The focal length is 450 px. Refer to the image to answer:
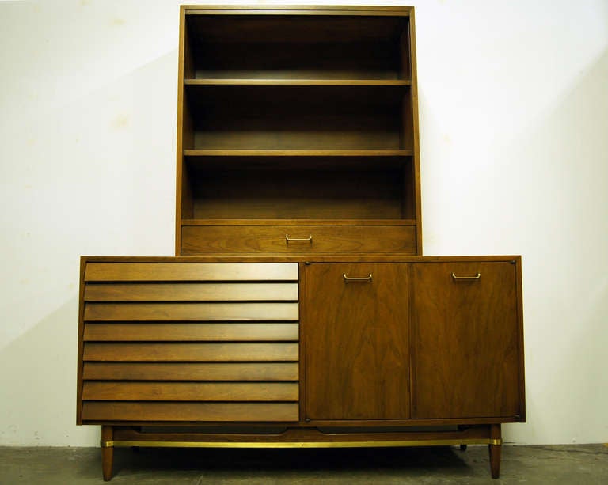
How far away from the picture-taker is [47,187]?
209cm

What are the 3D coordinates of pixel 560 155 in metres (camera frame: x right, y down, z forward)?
(1.22, -0.41, 2.12)

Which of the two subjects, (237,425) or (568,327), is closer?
(237,425)

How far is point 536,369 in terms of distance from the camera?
204 cm

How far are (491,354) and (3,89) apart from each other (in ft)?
7.99

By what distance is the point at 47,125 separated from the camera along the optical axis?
2.12 meters

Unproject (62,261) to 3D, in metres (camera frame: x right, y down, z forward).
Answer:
(-1.12, 0.09, 2.07)

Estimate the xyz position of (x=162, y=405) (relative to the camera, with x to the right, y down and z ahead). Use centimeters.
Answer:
(-49, 57, 155)

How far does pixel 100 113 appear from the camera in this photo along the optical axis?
2123 millimetres

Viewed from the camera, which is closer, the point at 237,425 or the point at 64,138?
the point at 237,425

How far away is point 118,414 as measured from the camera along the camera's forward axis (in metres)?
1.55

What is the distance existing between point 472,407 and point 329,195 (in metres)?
1.04

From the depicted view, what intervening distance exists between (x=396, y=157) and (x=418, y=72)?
1.96 feet

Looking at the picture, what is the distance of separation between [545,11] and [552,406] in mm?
1880

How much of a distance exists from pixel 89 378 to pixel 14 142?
1262 millimetres

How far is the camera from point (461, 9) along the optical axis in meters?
2.17

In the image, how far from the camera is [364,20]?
1875 millimetres

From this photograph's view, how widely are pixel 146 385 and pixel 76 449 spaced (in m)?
0.75

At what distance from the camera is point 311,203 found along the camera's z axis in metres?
2.04

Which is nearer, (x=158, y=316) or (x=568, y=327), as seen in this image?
(x=158, y=316)

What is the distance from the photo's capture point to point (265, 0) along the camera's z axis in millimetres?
2172
